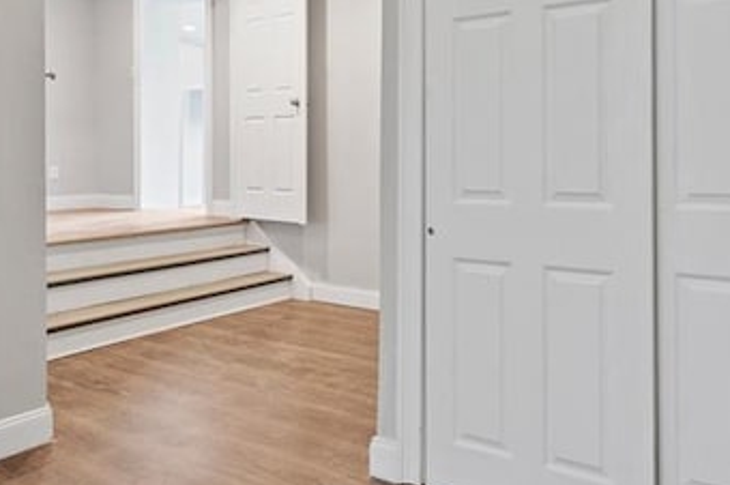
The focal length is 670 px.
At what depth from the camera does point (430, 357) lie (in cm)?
219

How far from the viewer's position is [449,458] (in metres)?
2.18

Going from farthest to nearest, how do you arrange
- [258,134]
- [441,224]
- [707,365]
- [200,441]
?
1. [258,134]
2. [200,441]
3. [441,224]
4. [707,365]

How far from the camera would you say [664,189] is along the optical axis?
167 cm

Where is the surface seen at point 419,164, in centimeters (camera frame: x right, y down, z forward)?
(18, -25, 214)

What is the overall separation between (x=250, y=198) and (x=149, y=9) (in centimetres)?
289

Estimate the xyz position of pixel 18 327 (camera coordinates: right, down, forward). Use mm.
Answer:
(-1221, 285, 2770)

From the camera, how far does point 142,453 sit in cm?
267

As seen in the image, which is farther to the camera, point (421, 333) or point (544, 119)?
point (421, 333)

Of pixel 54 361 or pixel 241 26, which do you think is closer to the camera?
pixel 54 361

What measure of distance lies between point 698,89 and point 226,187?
4578 mm

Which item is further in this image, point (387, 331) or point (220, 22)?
point (220, 22)

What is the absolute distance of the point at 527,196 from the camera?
191 centimetres

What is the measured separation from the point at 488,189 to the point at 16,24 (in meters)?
1.85

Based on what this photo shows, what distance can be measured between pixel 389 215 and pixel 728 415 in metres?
1.16

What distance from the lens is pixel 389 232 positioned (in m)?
2.26

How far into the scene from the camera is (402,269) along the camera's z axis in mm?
2214

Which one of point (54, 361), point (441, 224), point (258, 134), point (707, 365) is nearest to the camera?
point (707, 365)

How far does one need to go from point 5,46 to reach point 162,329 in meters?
2.21

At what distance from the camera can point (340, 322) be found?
4457mm

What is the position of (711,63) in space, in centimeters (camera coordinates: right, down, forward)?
(87, -45, 155)

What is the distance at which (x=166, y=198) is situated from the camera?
7647mm

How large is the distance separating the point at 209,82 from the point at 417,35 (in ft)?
12.6
